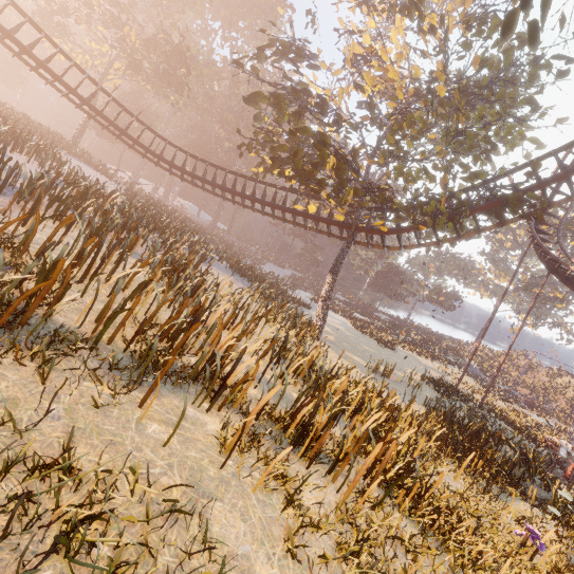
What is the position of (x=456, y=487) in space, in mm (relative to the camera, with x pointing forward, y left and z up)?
(10061, -5035, -5977)

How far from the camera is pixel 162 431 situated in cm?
436

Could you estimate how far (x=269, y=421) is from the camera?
6.55 m

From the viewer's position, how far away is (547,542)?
9933mm

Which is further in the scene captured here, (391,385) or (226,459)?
(391,385)

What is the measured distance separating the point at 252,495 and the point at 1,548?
106 inches

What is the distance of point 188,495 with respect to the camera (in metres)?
3.67

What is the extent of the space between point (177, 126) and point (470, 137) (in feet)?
205

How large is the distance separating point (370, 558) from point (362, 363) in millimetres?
18438

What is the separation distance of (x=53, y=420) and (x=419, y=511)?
6496 millimetres

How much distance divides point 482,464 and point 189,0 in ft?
158

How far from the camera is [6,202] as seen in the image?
27.7ft

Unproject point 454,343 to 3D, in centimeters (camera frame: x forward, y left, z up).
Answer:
(6099, -3016, -1012)

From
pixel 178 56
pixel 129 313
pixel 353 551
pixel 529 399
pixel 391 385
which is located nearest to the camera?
pixel 353 551

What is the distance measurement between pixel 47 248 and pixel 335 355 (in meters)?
16.4

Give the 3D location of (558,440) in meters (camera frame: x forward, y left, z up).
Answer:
(22.68, -18.24, -10.29)

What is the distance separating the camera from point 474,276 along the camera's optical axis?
249ft

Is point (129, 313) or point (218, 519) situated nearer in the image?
point (218, 519)

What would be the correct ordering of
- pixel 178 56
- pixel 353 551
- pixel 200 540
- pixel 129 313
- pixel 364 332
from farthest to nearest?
pixel 178 56 > pixel 364 332 > pixel 129 313 > pixel 353 551 > pixel 200 540

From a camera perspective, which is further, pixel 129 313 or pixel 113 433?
pixel 129 313

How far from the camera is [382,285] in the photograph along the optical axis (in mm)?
60591

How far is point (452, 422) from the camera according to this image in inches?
660

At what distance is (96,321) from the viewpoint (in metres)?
5.81
